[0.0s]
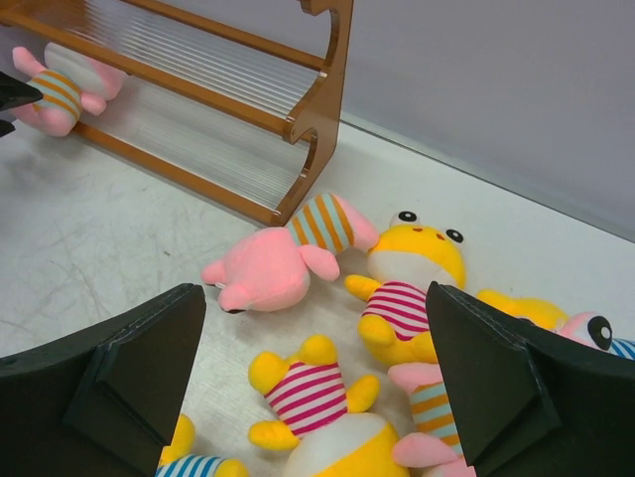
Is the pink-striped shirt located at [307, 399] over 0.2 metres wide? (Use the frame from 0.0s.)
No
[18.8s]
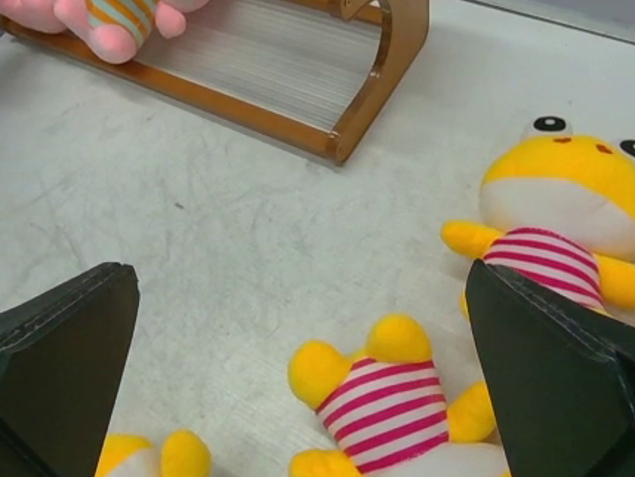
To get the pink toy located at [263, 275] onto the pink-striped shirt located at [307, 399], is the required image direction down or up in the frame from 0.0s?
Down
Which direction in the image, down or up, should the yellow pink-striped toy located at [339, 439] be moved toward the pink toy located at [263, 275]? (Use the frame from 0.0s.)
Up
